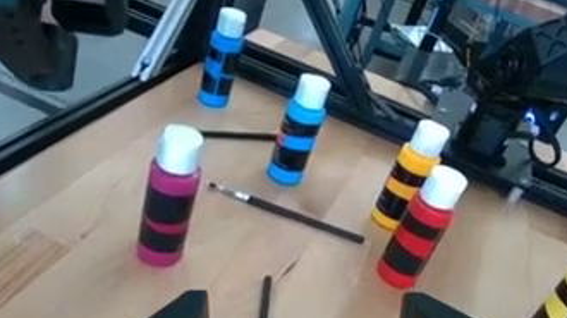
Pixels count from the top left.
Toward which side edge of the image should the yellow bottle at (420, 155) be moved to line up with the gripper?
Left
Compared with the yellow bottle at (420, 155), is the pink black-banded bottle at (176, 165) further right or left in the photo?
Left
